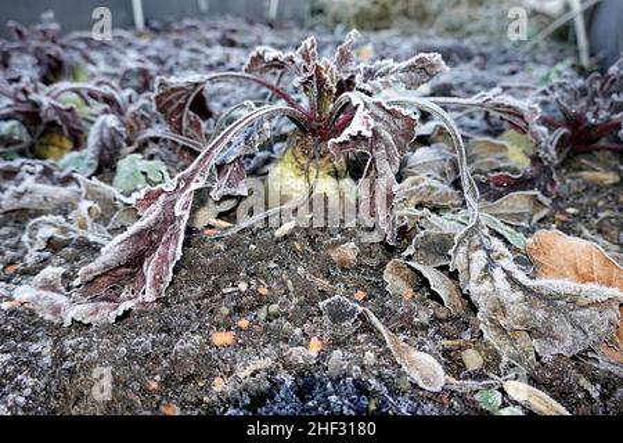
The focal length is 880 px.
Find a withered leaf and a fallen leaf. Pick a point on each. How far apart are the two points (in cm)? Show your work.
Withered leaf: pixel (150, 240), depth: about 62.5 cm
Fallen leaf: pixel (411, 359), depth: about 59.0 cm
Offset in the image plane: about 19.8 cm
Depth offset = 62.5 - 59.0 = 3.5 cm
Total distance = sqrt(offset in the image plane^2 + depth offset^2) = sqrt(19.8^2 + 3.5^2) = 20.1 cm
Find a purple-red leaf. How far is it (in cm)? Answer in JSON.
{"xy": [380, 150], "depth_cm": 63.2}
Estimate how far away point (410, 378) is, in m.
0.58
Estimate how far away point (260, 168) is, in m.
0.77
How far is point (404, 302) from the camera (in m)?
0.64
